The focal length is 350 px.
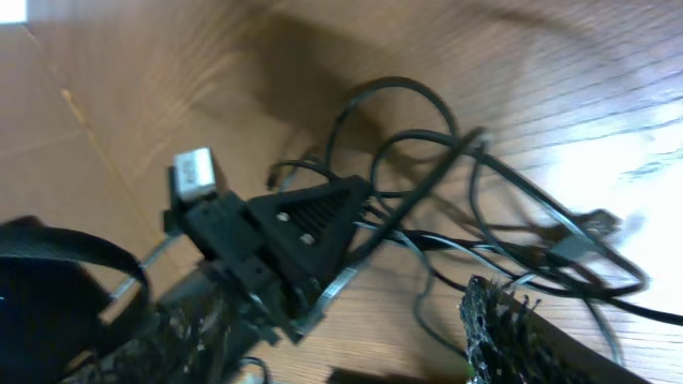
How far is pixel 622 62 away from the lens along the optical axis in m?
0.162

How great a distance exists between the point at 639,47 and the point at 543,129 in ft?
0.174

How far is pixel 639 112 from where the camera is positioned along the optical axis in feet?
0.546

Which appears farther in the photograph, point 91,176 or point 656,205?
point 91,176

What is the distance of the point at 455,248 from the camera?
26.7 cm

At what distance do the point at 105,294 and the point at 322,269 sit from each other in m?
0.109

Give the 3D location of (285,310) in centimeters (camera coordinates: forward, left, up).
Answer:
(17.2, 2.8, -5.9)

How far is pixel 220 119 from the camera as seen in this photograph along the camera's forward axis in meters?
0.379

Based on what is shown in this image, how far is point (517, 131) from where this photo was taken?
20.3cm

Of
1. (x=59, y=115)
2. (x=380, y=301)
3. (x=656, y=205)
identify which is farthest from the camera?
(x=59, y=115)

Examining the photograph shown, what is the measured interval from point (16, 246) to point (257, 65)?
0.222 metres

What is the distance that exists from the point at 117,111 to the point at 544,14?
584mm

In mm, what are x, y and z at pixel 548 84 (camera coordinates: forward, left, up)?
(184, -110, 57)

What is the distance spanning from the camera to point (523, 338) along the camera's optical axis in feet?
0.216

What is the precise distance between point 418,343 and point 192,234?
0.844ft

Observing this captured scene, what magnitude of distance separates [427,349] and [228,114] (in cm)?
31.2

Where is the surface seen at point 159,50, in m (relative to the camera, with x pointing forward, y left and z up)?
(0.393, 0.209, 0.162)

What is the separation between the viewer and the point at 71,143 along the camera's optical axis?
0.649 m

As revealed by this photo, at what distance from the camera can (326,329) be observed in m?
0.444

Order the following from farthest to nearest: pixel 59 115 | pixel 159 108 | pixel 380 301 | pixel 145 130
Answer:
pixel 59 115, pixel 145 130, pixel 159 108, pixel 380 301

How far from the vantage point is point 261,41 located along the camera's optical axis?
29.3 centimetres

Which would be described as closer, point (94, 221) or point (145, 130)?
point (145, 130)

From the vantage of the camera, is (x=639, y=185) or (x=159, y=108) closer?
(x=639, y=185)
